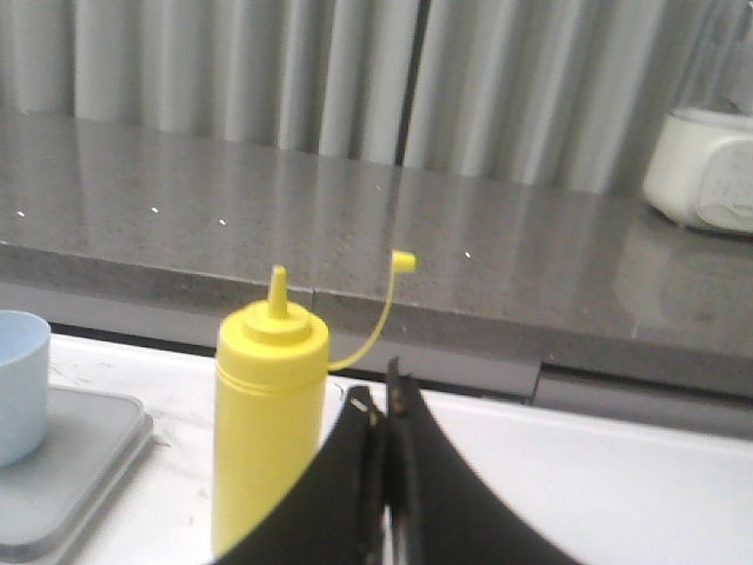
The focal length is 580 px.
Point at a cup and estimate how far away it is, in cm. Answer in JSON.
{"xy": [20, 383], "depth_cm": 34.4}
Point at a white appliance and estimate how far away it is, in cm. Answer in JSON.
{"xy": [702, 171], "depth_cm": 84.2}
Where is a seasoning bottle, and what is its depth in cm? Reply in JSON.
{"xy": [266, 425], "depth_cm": 31.5}
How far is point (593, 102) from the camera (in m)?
1.06
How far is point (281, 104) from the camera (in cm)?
113.3
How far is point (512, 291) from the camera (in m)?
0.59
